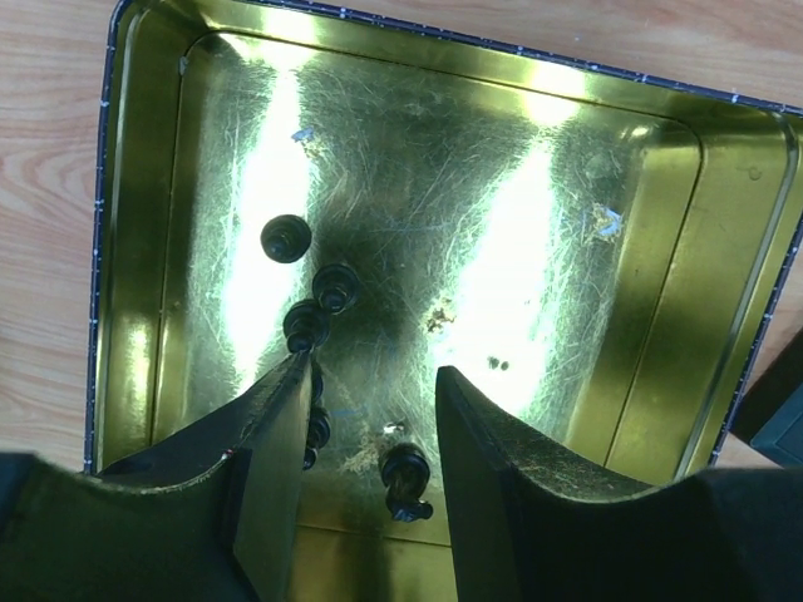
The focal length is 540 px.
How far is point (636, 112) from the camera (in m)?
0.169
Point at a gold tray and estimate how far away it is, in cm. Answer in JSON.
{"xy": [561, 201], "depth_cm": 17.7}
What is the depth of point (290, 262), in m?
0.176
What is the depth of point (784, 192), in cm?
13.6
